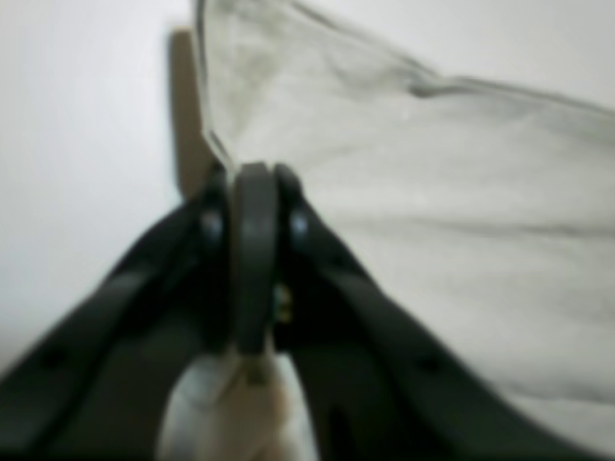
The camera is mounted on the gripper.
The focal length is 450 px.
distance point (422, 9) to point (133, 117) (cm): 8.3
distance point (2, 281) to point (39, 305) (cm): 1.0
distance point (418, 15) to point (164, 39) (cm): 7.0
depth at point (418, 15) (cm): 12.6
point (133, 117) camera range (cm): 10.0
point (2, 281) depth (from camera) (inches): 3.7
